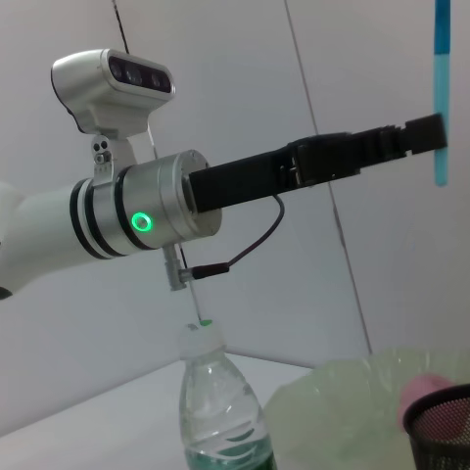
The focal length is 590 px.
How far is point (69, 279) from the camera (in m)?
0.94
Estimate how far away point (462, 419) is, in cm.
38.1
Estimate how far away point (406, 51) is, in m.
0.56
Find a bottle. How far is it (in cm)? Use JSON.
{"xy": [218, 412], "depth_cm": 39.9}
